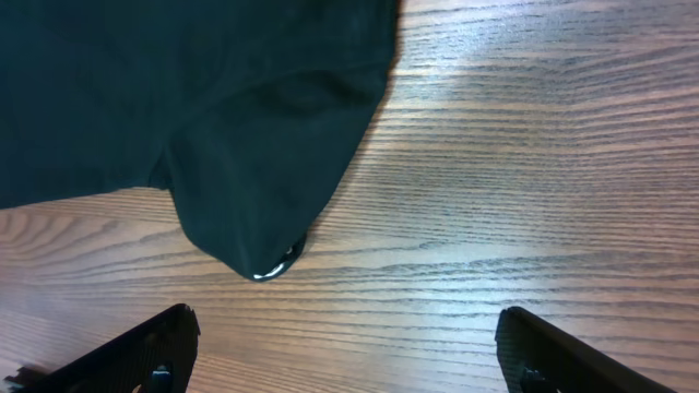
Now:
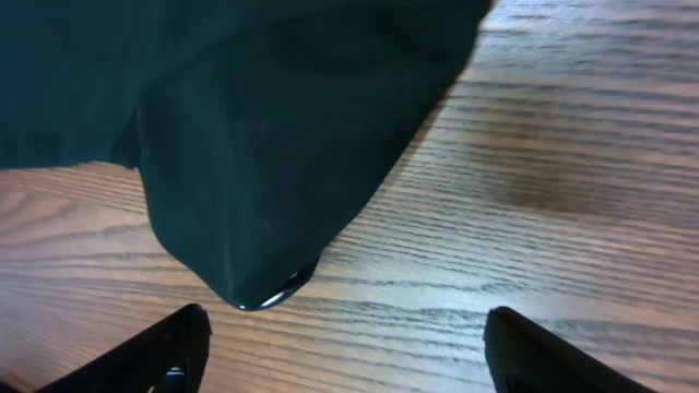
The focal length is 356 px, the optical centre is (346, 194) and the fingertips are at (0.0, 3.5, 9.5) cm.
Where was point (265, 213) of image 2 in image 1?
[265, 210]
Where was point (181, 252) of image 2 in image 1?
[207, 244]
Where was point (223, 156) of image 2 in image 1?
[231, 173]
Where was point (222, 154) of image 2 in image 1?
[230, 172]
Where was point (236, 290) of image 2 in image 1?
[250, 266]
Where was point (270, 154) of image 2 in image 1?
[264, 168]
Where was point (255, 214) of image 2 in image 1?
[257, 212]
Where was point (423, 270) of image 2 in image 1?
[380, 238]
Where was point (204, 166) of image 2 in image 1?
[218, 182]
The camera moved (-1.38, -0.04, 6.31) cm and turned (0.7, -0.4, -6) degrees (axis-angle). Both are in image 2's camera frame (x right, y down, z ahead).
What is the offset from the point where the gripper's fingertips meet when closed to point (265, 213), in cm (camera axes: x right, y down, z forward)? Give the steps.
Same point in image 1: (265, 210)
Lens distortion: small
With the camera's turn undone = (265, 210) rotated by (-0.7, 0.4, 6) degrees = (266, 206)
Parallax in y = 206 − 213 = -7 px, too small to triangulate
Estimated depth ≈ 14.9 cm
Right of the camera = (x − centre x) × depth / focal length = (265 − 346) × 14.9 / 356 = -3.4 cm
Down from the camera = (y − centre y) × depth / focal length = (213 − 194) × 14.9 / 356 = 0.8 cm
Offset = (right, down, depth) − fingertips = (-3.4, 0.8, 14.9) − (0.0, 3.5, 9.5) = (-3.4, -2.7, 5.4) cm
If I closed now, would that point be between the fingertips? no
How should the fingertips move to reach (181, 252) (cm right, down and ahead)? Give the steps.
Same point in image 1: (207, 244)
Lens distortion: small
With the camera's turn undone = (207, 244) rotated by (-0.7, 0.4, 6) degrees = (205, 234)
Parallax in x = 205 − 181 = 24 px
Pixels from centre = 205 − 346 = -141 px
Depth = (focal length × move right − pixels from centre × move ahead) / parallax = (356 × (-1.38) − (-141) × 6.31) / 24 = (-491.28 − (-889.71)) / 24 = 398.43 / 24 = 16.6 cm
Right of the camera = (x − centre x) × depth / focal length = (181 − 346) × 16.6 / 356 = -7.7 cm
Down from the camera = (y − centre y) × depth / focal length = (252 − 194) × 16.6 / 356 = 2.7 cm
Offset = (right, down, depth) − fingertips = (-7.7, 2.7, 16.6) − (0.0, 3.5, 9.5) = (-7.7, -0.8, 7.1) cm
If I closed now, would that point be between the fingertips? no
